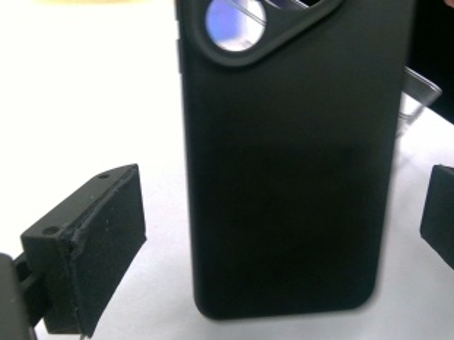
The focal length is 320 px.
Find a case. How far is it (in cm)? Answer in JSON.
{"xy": [283, 168], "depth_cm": 11.5}
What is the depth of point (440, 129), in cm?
39.4
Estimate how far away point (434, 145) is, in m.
0.365
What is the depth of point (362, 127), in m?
0.115
